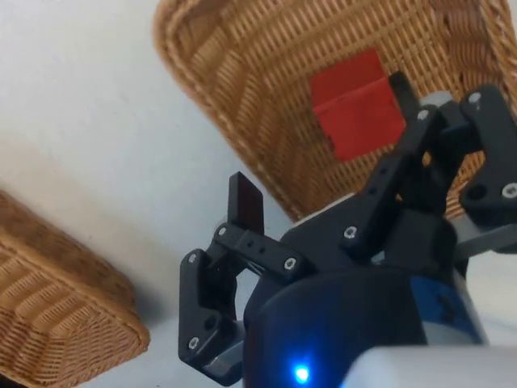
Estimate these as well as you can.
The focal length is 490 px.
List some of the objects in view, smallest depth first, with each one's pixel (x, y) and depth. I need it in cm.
red cube: [355, 103], 30.7 cm
brown wicker basket: [249, 65], 35.1 cm
brown wicker basket: [68, 318], 55.6 cm

